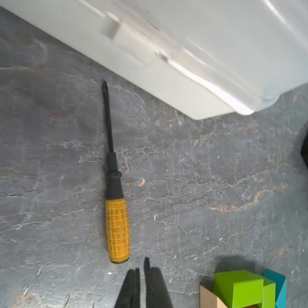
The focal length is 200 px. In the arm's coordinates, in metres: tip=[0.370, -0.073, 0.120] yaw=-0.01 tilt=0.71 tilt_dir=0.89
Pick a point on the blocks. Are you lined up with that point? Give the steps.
Blocks: at (243, 305)
Where the gripper would land if lowered straight down: (89, 236)
Offset right in the image ≈ 0.186 m
Offset up in the image ≈ -0.096 m
Image right, in the arm's axes = (cos(yaw), sin(yaw)) = (cos(-0.01), sin(-0.01)) = (1.000, -0.010)
Image up, in the arm's axes = (-sin(yaw), cos(yaw)) = (0.010, 1.000)
Move = offset right × image right + offset up × image up = 0.186 × (1.000, -0.010) + (-0.096) × (0.010, 1.000) = (0.185, -0.098) m
New position = tip + move = (0.370, -0.073) + (0.185, -0.098) = (0.555, -0.171) m
Distance to move = √(0.185² + (-0.098)²) = 0.209 m
Lined up (within 0.02 m)? 0.209 ≥ 0.02, so no
